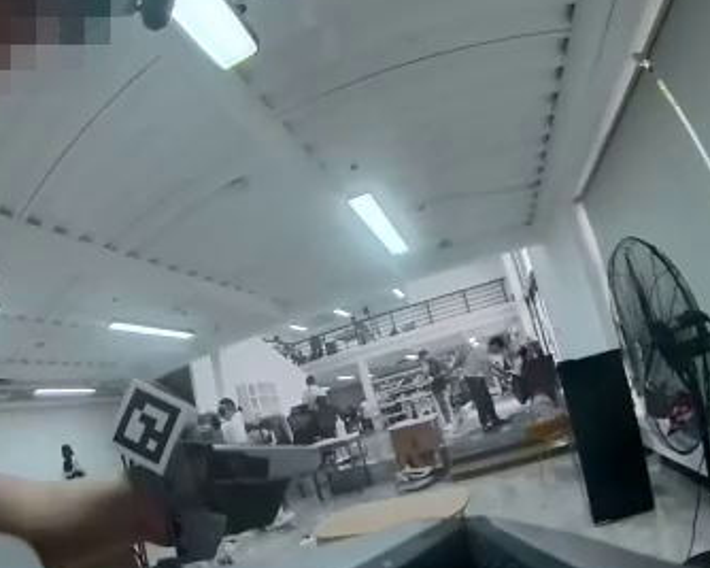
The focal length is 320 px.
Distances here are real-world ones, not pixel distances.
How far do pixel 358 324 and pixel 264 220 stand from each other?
243.7cm

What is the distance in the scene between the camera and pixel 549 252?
370.5cm

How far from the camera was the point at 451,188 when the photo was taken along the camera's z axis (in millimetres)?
3056

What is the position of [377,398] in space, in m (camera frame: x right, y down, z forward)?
(0.280, 1.713, 4.648)

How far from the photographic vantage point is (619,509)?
43.21 inches

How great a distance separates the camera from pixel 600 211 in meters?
2.336

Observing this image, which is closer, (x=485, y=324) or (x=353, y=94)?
(x=353, y=94)

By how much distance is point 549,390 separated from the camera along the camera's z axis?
3225 mm

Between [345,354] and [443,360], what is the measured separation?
1547mm

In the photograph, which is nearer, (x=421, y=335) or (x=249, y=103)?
(x=249, y=103)

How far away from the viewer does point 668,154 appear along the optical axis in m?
1.248

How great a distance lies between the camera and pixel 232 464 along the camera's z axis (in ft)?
0.869

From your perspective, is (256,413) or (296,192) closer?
(296,192)

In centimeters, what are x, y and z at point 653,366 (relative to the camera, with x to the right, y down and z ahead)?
(109.8, 26.9, 81.5)

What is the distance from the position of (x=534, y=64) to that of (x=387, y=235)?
5.972ft

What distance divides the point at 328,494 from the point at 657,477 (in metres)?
4.022

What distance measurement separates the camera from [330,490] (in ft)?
13.002

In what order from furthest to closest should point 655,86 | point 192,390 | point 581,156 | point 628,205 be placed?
point 192,390, point 581,156, point 628,205, point 655,86

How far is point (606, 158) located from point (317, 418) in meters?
4.730

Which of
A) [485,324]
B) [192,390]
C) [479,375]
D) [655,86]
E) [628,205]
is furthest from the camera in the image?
[192,390]

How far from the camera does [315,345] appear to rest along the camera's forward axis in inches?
205.74

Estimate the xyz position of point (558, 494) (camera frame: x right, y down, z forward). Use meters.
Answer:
(1.496, 1.626, 1.760)

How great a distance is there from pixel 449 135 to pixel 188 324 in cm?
424.7
